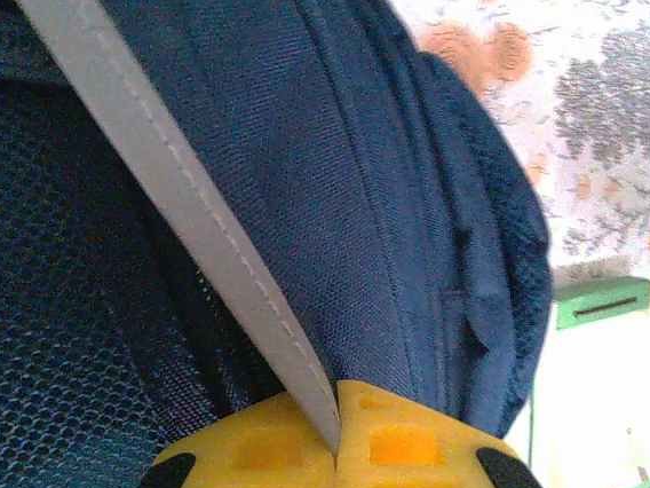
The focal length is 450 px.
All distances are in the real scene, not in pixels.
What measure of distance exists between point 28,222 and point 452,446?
3.91 inches

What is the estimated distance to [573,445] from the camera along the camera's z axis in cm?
26.6

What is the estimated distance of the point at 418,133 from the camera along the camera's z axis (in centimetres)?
15.0

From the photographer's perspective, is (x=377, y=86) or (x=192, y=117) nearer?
(x=192, y=117)

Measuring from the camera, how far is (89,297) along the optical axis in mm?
107

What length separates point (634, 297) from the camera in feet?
0.902

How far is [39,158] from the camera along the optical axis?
0.330ft

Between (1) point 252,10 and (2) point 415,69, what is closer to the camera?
(1) point 252,10

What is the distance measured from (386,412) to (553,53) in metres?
0.253

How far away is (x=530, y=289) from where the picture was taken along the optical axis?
167 mm

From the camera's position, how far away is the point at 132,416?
0.108 m

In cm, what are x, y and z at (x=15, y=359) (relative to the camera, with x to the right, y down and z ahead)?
(-7.0, 2.6, 10.0)

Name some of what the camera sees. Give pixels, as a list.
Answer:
- backpack (358, 134)

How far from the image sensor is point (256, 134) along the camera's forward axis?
108mm

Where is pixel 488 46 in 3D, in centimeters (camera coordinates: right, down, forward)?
(8.5, -10.3, 22.8)

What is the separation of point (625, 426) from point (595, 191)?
0.154 meters

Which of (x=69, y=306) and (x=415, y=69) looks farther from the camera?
(x=415, y=69)

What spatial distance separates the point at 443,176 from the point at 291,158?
0.065 meters
